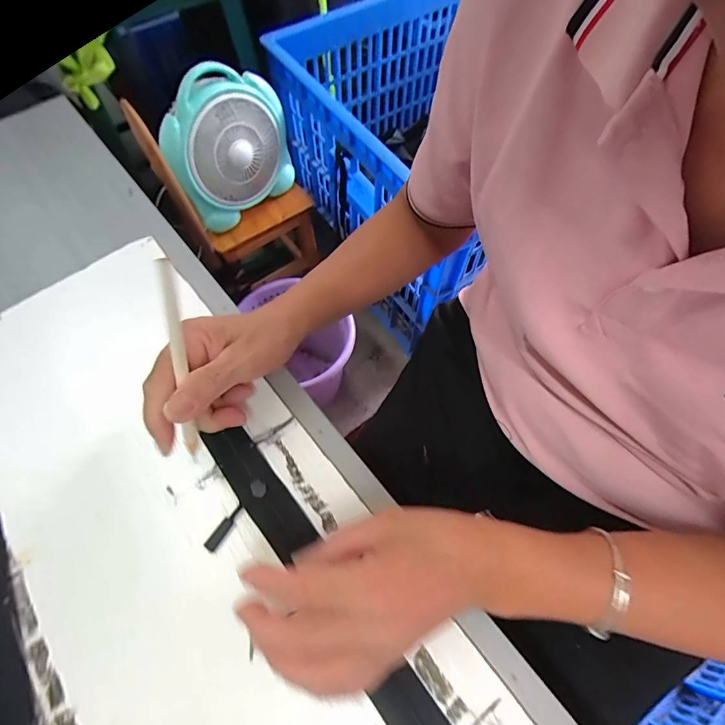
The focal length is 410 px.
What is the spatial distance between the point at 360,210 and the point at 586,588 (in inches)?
33.13

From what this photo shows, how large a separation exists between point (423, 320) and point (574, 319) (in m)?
0.63

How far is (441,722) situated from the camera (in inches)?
9.87

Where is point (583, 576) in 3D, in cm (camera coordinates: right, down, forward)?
(13.3, 12.9, 25.0)

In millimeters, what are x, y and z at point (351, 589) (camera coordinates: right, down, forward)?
(-6, 121, 220)

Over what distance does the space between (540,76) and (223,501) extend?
0.33m

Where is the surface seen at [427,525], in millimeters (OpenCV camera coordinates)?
(39, 98, 249)

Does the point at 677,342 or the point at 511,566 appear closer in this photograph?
the point at 677,342

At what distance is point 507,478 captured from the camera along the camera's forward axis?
0.41m

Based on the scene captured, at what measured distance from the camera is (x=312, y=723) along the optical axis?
0.25 m

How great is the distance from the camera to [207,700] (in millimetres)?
254

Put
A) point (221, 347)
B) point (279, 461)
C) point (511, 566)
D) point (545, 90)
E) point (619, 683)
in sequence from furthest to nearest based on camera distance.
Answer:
point (619, 683), point (279, 461), point (221, 347), point (511, 566), point (545, 90)

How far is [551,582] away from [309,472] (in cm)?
17.4

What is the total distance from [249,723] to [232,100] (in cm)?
82.0

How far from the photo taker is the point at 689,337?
21.5cm

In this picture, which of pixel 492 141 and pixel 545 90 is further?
pixel 492 141

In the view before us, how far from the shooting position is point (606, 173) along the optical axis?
0.21m

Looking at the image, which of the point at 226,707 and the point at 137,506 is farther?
the point at 137,506

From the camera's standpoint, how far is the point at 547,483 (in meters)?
0.40

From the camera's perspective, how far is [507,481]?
0.41 metres

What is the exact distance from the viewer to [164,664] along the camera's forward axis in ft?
0.86

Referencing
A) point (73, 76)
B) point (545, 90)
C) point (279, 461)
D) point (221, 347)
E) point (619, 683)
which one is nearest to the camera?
point (545, 90)

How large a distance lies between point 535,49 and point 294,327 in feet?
0.74
